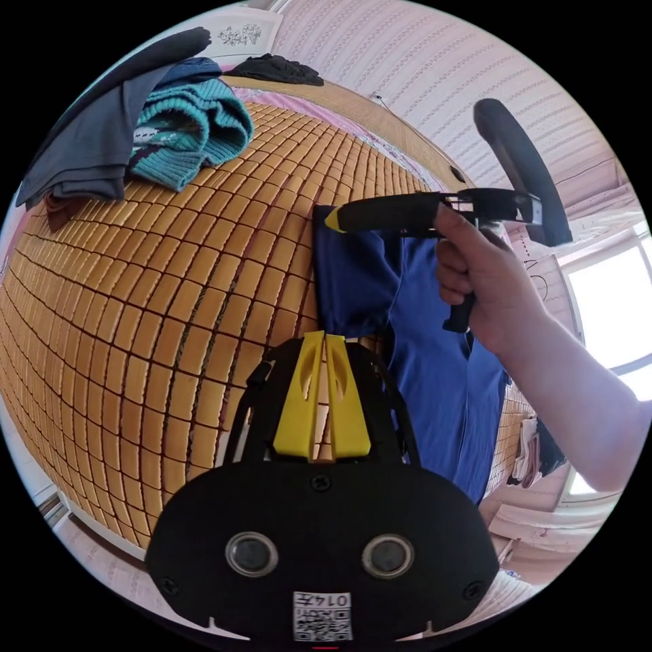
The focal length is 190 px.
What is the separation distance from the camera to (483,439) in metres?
0.375

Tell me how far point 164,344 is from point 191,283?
7.7 centimetres

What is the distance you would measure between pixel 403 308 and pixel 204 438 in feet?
1.138

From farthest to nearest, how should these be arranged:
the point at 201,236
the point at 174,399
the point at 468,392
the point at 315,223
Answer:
the point at 468,392
the point at 315,223
the point at 201,236
the point at 174,399

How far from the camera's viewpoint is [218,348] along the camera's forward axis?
0.615ft

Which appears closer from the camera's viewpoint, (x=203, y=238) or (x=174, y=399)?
(x=174, y=399)

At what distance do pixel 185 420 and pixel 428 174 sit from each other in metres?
1.091

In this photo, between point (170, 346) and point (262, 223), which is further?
point (262, 223)

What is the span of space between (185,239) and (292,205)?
0.556 feet

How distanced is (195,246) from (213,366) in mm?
152

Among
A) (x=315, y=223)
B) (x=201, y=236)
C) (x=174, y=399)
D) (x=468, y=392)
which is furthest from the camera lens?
(x=468, y=392)

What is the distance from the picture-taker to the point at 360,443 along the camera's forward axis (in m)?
0.062

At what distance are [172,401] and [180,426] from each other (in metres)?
0.028

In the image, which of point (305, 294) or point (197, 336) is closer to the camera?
point (197, 336)

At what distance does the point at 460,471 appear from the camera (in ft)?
1.032

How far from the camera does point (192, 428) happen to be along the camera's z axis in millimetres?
157

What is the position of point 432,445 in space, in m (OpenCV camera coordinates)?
(0.191, 0.215, 0.290)

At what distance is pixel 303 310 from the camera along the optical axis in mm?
241

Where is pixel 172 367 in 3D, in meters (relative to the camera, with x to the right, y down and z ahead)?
(-0.168, 0.039, 0.160)

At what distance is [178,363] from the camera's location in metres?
0.164

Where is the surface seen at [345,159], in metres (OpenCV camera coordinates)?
(0.037, -0.429, 0.365)

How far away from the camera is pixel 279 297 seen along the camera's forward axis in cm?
23.1

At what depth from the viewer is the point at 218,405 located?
0.574 ft
